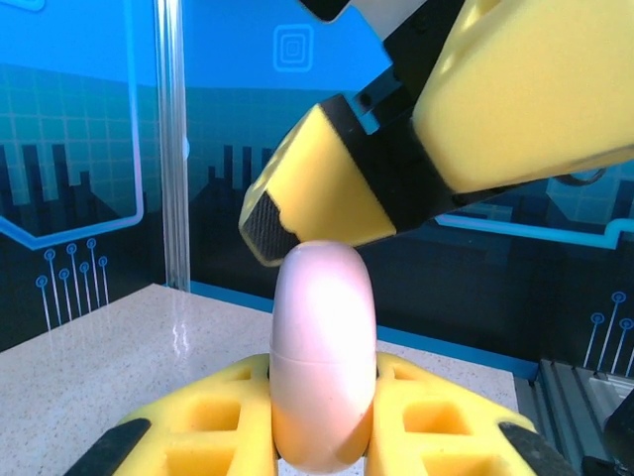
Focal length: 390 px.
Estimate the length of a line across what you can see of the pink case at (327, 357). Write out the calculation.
True size ~ 2.0 cm
Edges: (270, 357), (376, 357)
Size in pixels = 376 - 270 = 106 px
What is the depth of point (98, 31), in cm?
62.6
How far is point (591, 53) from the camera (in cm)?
5.3
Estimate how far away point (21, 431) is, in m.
0.423
